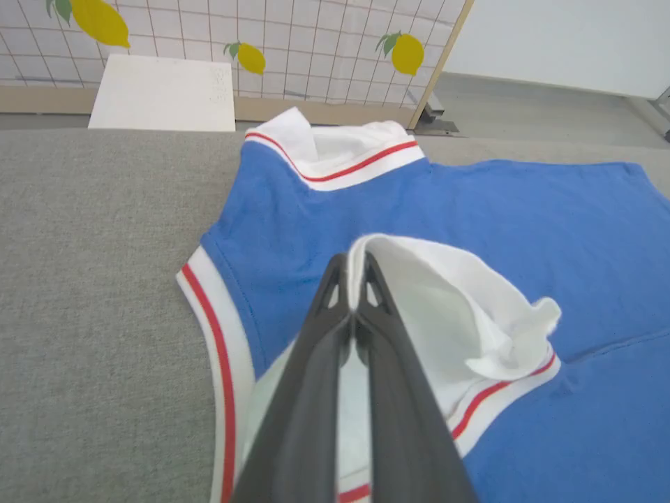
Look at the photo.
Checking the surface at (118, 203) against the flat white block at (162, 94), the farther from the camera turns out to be the flat white block at (162, 94).
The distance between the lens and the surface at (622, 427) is 18.6 cm.
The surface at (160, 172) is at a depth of 21.9 cm.
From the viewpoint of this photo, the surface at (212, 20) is 55.8 cm away.
